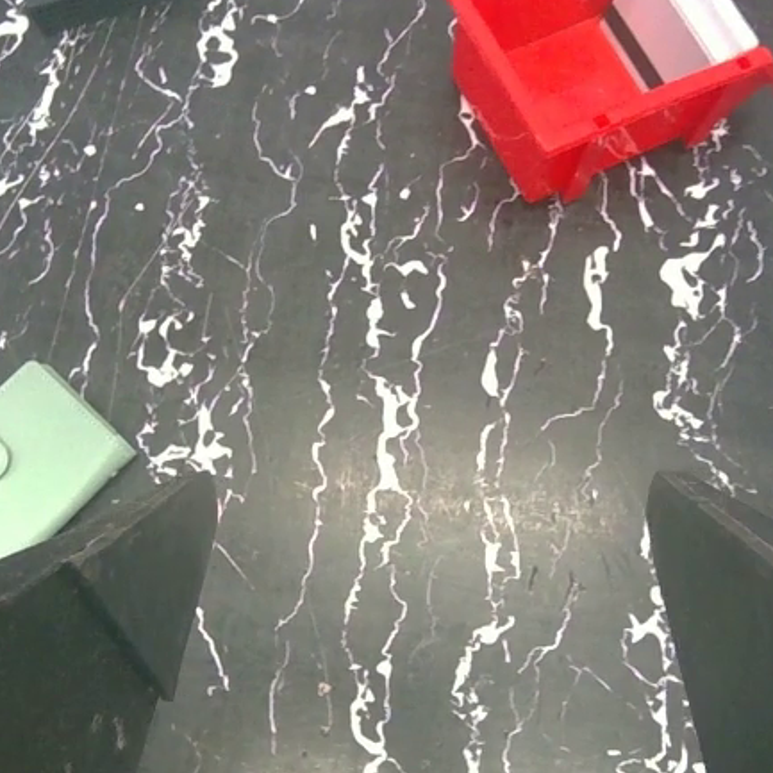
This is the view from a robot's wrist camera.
find the forward offset of the sage-green folding wallet from the fingertips along the gripper's pointing direction
A rough figure will do. 15 cm
left or right of the jaws: the sage-green folding wallet left
